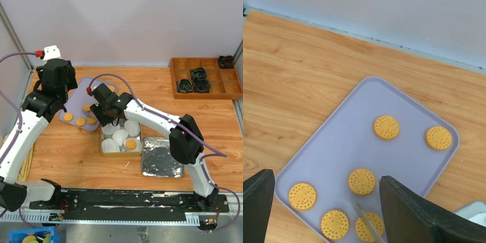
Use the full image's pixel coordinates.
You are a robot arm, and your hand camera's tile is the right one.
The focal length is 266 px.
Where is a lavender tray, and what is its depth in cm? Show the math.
Pixel: (339, 143)
Endpoints: (317, 235), (412, 98)
Apparent size = √((412 - 317)² + (235 - 98)²) = 167 px
Real size ≈ 31.1 cm
Depth = focal length × real size / apparent size = 266 × 31.1 / 167 = 49.5 cm
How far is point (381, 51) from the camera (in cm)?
56.3
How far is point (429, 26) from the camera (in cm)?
51.6
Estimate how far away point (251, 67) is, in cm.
54.5
